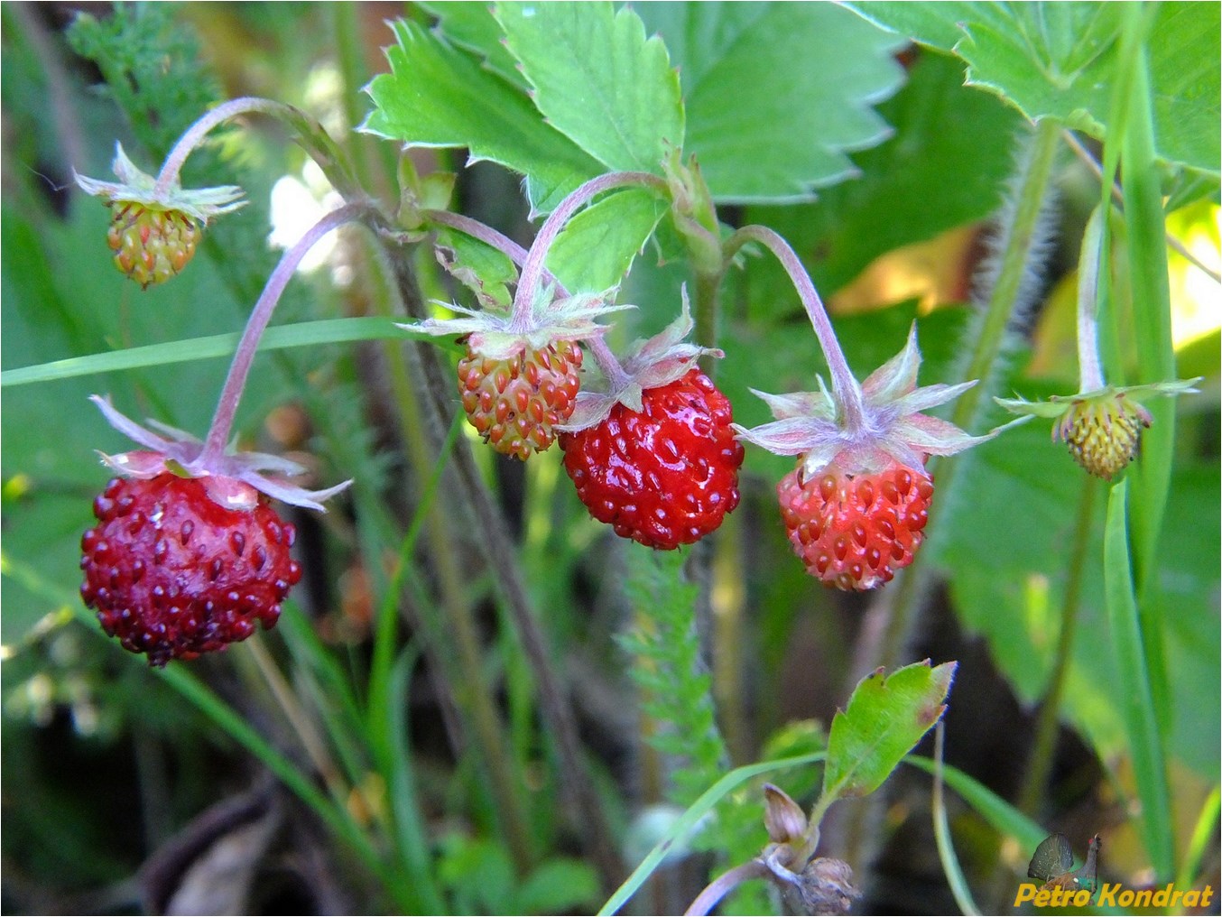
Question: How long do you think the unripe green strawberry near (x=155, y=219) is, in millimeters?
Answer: 10 mm

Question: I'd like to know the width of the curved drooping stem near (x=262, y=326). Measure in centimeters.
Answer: 0.1 cm

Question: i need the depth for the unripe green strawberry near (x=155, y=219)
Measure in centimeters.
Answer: 9.8 cm

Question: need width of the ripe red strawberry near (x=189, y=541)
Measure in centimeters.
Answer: 1.4 cm

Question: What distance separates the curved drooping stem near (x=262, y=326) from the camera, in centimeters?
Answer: 10.0 cm

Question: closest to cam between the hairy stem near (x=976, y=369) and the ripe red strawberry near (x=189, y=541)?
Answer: the ripe red strawberry

